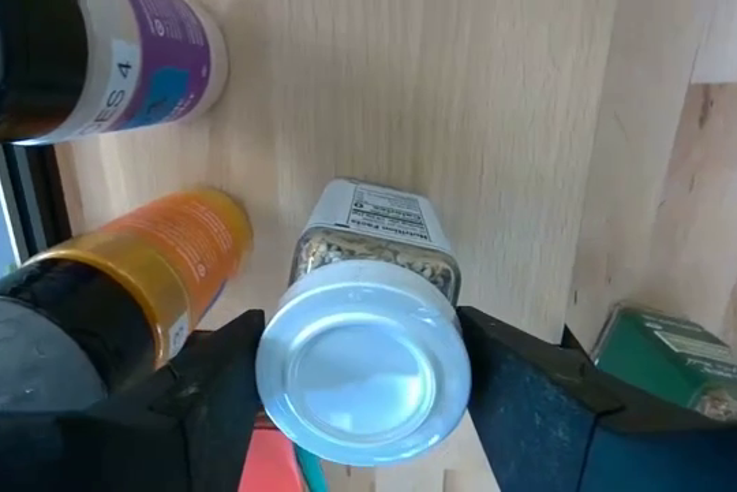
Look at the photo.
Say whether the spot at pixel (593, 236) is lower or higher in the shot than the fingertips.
higher
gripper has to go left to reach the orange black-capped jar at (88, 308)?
yes
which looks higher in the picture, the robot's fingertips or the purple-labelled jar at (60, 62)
the purple-labelled jar at (60, 62)
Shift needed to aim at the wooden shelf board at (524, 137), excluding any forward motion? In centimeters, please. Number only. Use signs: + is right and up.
(6.8, 3.8)
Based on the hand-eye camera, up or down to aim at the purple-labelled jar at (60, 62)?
up
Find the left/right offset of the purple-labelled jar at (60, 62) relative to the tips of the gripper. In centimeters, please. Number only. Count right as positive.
-6.2
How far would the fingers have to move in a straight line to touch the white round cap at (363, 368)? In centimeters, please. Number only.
2.6
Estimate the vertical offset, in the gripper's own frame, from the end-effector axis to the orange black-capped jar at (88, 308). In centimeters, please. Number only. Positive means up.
0.8
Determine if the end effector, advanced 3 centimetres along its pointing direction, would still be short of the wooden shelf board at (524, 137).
yes
